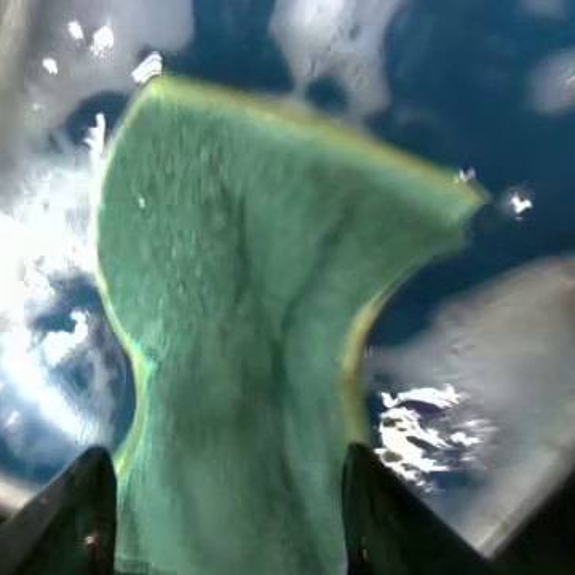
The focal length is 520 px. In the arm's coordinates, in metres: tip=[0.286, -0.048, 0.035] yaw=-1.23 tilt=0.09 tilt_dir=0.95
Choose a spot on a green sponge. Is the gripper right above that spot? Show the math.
Green sponge: at (245, 288)
Spot straight below the gripper: (231, 394)
Gap right in the picture ≈ 0.002 m
Gap up in the picture ≈ 0.023 m
Picture right, in the arm's axes = (cos(yaw), sin(yaw)) = (cos(-1.23), sin(-1.23)) = (0.334, -0.942)
Picture up, in the arm's axes = (-sin(yaw), cos(yaw)) = (0.942, 0.334)
Move = gap right · picture right + gap up · picture up = 0.002 · (0.334, -0.942) + 0.023 · (0.942, 0.334) = (0.022, 0.006) m
New position = tip + move = (0.286, -0.048) + (0.022, 0.006) = (0.308, -0.042) m
Length of the move = √(0.022² + 0.006²) = 0.023 m
Lined up (within 0.02 m)? 0.023 ≥ 0.02, so no
